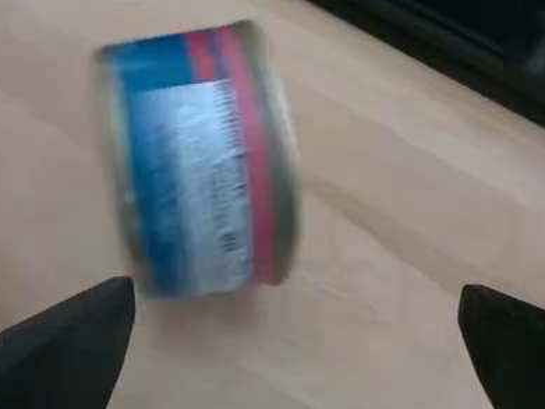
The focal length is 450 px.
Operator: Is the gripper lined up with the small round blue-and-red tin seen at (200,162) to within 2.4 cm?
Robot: No
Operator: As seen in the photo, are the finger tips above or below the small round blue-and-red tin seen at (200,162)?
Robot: The finger tips appear below the small round blue-and-red tin seen at (200,162) in the photo.
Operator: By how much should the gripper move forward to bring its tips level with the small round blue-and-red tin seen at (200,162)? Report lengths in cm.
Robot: The small round blue-and-red tin seen at (200,162) is 1.0 cm ahead.
